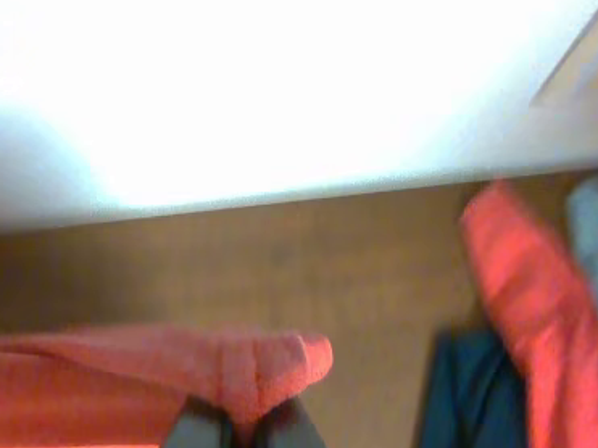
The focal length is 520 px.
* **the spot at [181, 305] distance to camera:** 19.9 inches
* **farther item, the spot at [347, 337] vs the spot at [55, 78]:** the spot at [347, 337]
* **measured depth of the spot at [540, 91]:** 19.2 inches
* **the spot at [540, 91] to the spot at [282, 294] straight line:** 11.9 inches
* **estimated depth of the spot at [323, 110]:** 17.8 inches
